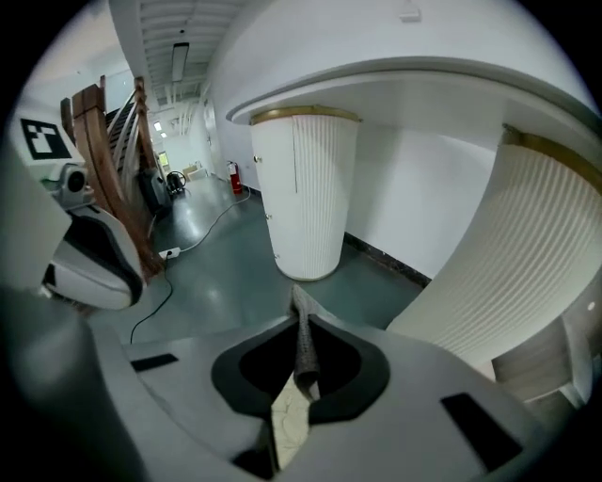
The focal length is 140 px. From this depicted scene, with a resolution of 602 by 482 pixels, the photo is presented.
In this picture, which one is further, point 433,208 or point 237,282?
point 237,282

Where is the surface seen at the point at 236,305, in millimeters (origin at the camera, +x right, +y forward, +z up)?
(-336, 643, -308)

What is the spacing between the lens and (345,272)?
801 mm

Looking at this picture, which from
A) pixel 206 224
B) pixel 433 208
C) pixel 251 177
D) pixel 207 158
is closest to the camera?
pixel 433 208

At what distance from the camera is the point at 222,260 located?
894 mm

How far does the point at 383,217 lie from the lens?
709mm

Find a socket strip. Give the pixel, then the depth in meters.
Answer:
(171, 253), 0.901 meters

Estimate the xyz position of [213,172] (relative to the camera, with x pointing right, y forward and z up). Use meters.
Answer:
(-2.343, 3.129, 1.865)

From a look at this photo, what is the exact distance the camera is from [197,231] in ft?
3.94

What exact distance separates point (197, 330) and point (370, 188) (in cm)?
112.6

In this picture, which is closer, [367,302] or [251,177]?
[367,302]

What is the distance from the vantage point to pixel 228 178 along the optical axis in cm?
241.6

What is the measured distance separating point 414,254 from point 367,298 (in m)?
0.35

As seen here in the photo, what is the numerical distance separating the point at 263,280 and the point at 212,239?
68.2 cm

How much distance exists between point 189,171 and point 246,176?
3442 millimetres

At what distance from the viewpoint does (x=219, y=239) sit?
1086 millimetres

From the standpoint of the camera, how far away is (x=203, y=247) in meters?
1.01

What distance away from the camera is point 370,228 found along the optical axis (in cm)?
80.1
